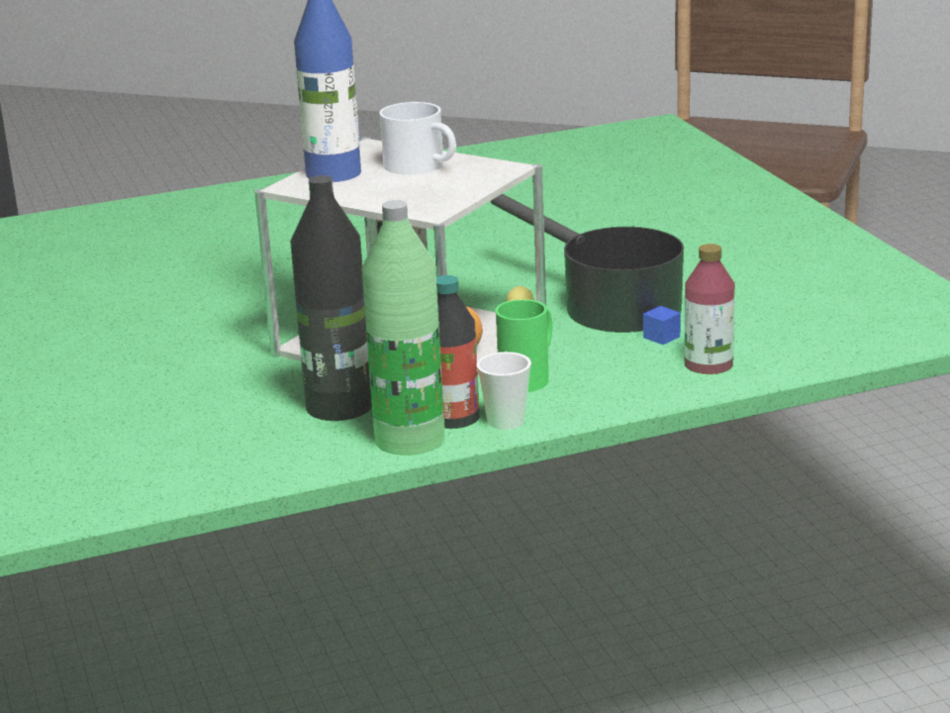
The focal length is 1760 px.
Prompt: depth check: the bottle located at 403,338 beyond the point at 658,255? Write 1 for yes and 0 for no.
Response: 0

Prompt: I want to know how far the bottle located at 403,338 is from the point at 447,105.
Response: 11.6 feet.

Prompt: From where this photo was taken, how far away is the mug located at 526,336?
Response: 7.5 feet.

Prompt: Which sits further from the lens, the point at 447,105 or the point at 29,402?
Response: The point at 447,105.

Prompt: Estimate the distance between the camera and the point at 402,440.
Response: 7.1 feet.

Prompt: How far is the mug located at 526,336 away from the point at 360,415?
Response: 0.8 feet.

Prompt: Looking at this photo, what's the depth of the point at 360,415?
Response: 7.4 feet.

